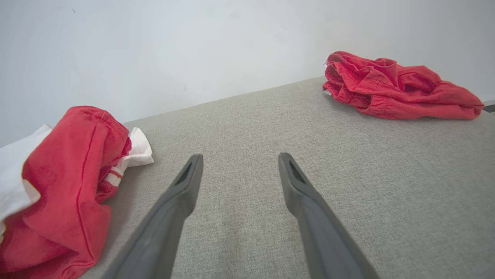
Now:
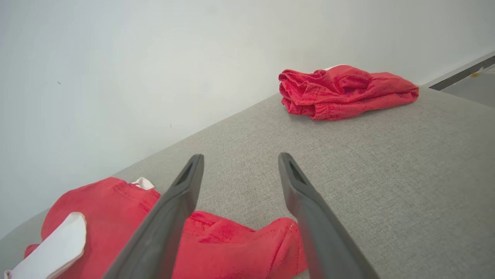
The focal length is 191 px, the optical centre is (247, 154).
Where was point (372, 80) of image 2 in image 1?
[440, 83]
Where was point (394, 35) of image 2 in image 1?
[439, 50]
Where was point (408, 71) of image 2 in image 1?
hidden
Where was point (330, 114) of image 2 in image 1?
[386, 111]
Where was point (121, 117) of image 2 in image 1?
[133, 66]
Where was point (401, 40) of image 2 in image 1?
[443, 57]
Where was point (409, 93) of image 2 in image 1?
[472, 108]
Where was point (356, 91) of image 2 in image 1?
[418, 92]
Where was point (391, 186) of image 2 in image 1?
[456, 202]
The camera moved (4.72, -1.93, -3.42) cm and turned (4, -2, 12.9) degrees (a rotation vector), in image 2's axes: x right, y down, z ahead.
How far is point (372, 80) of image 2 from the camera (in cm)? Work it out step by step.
In image 1: (440, 83)
Lens distortion: too large to triangulate
Depth: about 24.7 cm
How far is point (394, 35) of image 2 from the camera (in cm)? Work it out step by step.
In image 1: (439, 50)
Lens distortion: too large to triangulate
Depth: about 56.6 cm
